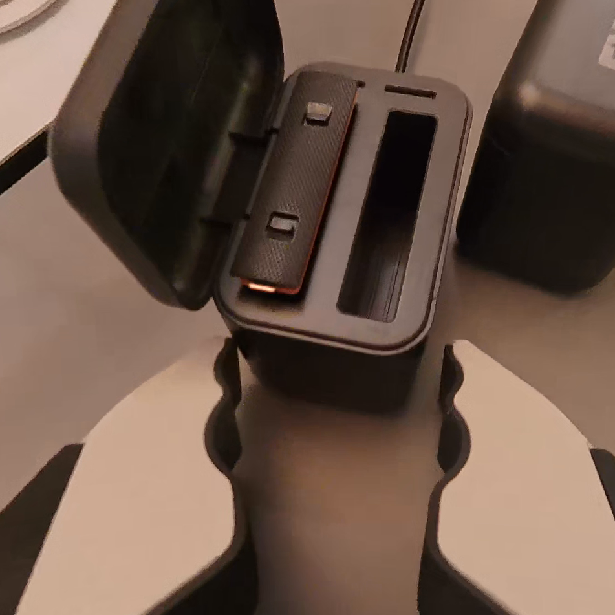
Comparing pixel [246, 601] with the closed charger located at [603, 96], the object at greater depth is the closed charger located at [603, 96].
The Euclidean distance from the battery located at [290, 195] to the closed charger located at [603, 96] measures 7.0 centimeters.
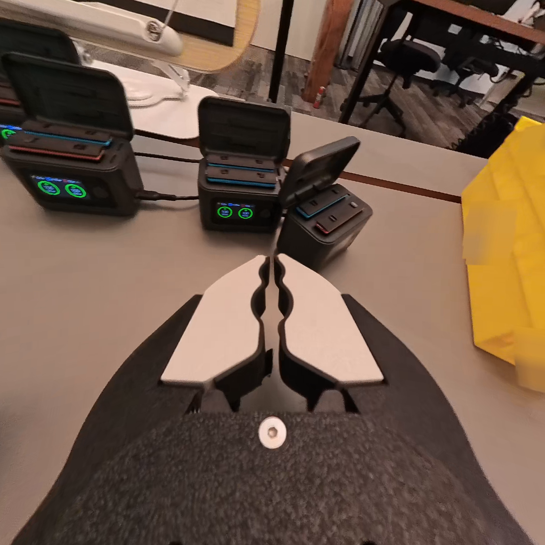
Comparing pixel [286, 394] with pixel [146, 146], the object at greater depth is pixel [146, 146].
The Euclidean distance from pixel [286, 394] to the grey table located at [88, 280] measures 16.6 centimeters.
